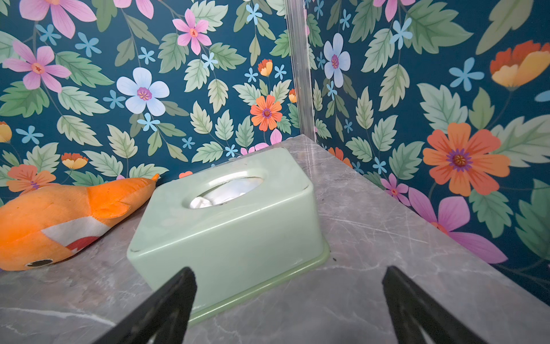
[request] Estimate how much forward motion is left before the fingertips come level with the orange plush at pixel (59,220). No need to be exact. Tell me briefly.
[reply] 6 inches along the approach axis.
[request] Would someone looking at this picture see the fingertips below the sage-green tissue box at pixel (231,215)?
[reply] Yes.
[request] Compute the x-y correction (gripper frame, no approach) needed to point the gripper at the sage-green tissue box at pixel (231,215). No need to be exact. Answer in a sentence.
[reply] Shift 2 inches to the left and 1 inch down.
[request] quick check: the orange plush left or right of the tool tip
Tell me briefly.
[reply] From what I can see, left.
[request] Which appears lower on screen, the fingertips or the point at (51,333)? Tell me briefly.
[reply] In the photo, the point at (51,333) appears lower than the fingertips.
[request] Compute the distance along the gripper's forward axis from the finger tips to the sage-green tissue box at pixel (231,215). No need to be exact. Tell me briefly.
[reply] Around 3 inches to go.
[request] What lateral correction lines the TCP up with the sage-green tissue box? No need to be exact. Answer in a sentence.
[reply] That's 2 inches to the left.
